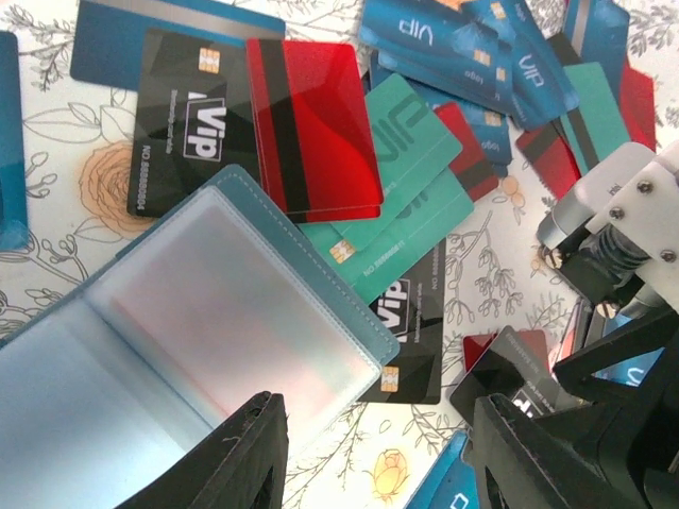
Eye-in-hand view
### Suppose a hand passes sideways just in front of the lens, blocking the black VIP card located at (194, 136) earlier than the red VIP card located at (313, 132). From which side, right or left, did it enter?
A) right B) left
B)

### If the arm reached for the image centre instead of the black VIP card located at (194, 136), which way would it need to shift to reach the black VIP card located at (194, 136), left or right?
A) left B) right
A)

